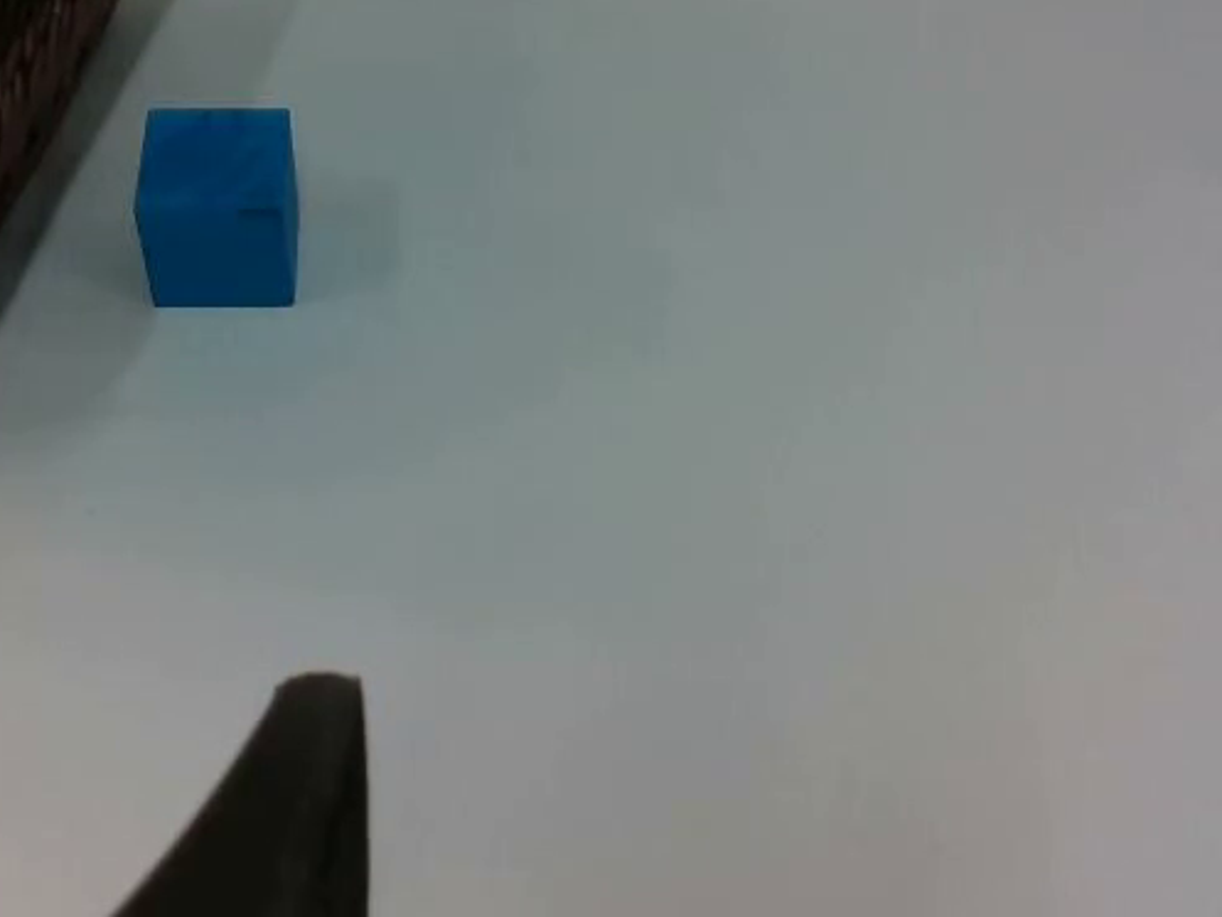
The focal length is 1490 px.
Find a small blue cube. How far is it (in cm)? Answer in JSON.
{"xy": [220, 190], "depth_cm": 47.1}
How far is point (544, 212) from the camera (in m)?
0.532
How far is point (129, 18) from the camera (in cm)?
59.4
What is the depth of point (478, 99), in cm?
57.0
